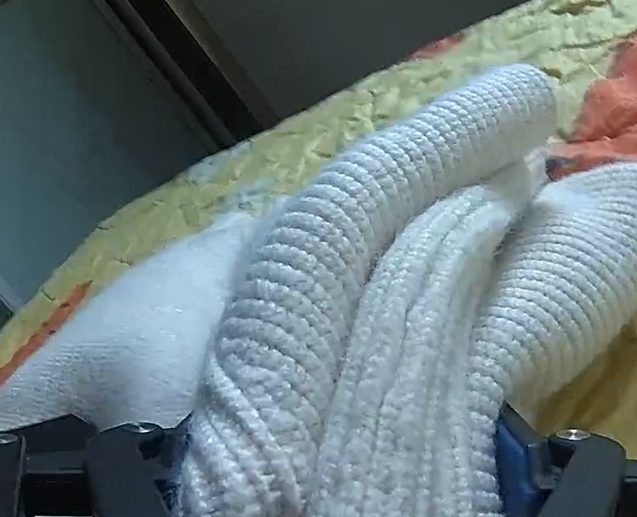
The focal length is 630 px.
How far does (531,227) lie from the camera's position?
0.504ft

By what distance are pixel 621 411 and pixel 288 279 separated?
0.122 metres

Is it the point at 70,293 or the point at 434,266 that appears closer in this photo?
the point at 434,266

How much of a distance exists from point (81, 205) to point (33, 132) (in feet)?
0.626

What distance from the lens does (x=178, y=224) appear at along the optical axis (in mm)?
667

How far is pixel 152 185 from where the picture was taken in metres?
1.514

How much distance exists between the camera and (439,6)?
4.501 feet

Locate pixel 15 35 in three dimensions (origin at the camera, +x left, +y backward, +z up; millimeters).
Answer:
(702, -1294, 509)

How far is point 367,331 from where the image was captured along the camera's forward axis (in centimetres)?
11.9

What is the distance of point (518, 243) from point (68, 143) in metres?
1.345

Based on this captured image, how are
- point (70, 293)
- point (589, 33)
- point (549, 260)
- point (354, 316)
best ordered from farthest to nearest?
point (70, 293) → point (589, 33) → point (549, 260) → point (354, 316)

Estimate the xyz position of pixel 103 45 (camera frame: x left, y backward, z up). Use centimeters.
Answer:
(56.8, -154.8, 55.7)

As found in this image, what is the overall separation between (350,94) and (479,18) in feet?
2.890

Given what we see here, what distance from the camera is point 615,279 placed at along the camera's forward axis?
14.3cm

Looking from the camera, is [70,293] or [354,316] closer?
[354,316]

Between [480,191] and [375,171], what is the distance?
0.093 ft

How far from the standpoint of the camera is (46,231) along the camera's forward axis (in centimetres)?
119.4

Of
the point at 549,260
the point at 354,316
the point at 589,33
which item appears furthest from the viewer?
the point at 589,33

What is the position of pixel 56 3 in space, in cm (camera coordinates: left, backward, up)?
(67.4, -144.1, 64.6)

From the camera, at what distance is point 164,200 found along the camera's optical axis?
79.9 cm

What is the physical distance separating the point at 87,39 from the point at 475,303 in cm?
160.7

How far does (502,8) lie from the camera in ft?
4.400
